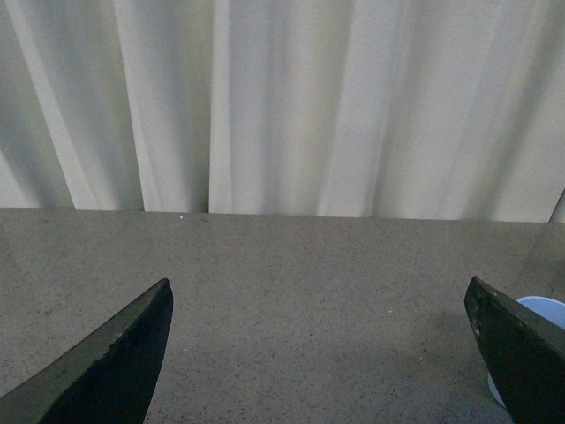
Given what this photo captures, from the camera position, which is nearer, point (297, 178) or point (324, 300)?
point (324, 300)

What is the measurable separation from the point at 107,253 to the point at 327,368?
387 mm

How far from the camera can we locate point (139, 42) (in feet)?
1.617

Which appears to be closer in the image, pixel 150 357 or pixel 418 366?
pixel 150 357

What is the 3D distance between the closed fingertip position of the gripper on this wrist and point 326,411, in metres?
0.305

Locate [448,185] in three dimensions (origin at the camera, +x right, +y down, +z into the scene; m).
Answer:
(0.298, -0.056, 0.631)

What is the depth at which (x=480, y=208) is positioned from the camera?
67.8cm

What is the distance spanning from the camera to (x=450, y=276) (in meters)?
0.528

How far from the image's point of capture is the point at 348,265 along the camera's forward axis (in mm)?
547

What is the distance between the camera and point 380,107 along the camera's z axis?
55.6cm

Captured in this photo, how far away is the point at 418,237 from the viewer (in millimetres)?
616

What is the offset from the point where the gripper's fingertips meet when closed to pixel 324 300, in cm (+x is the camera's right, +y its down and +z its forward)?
(4.9, 9.3, 38.1)

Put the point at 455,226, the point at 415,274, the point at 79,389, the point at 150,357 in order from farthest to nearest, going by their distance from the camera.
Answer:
the point at 455,226 > the point at 415,274 > the point at 150,357 > the point at 79,389

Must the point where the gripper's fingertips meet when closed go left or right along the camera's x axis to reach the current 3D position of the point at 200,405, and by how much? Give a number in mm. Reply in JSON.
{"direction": "left", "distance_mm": 91}

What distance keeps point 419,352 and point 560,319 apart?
14.4 centimetres

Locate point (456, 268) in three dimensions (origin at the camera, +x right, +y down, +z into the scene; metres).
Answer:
(0.271, 0.079, 0.545)

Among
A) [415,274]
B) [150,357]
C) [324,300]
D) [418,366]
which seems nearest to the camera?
[150,357]

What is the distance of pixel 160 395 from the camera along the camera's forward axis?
36.2 cm

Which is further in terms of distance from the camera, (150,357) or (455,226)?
(455,226)

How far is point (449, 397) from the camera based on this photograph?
1.194ft

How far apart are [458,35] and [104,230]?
64.0 centimetres

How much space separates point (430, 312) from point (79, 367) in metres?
0.475

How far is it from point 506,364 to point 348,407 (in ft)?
1.023

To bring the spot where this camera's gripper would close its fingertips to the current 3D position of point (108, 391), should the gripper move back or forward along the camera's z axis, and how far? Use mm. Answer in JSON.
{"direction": "back", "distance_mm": 32}

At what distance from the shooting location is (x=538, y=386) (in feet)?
0.248

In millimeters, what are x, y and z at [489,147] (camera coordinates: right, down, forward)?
(357, -120, 603)

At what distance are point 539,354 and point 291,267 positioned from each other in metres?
0.472
